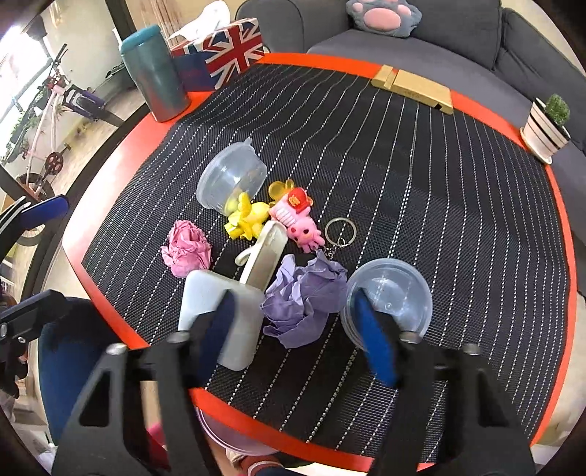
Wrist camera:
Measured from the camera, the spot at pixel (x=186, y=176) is 8.4in away.
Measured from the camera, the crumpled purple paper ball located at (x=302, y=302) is 4.1in away.
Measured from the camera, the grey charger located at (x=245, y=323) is 4.8in away.
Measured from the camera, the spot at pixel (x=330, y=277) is 4.2in away.
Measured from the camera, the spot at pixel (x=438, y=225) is 6.4in away.
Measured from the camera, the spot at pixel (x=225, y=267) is 6.6in away.
